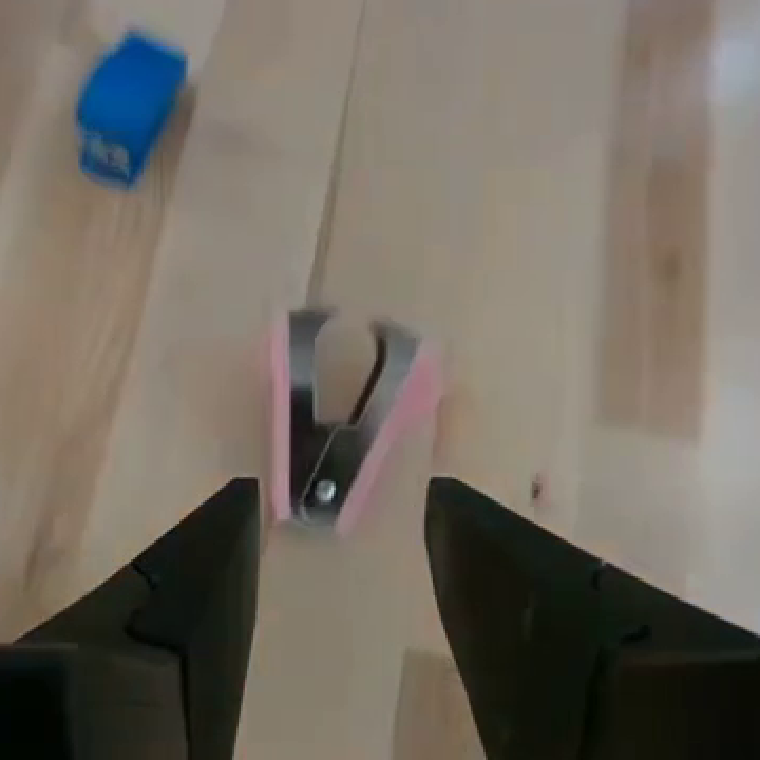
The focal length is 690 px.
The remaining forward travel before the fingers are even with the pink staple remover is 60 mm.
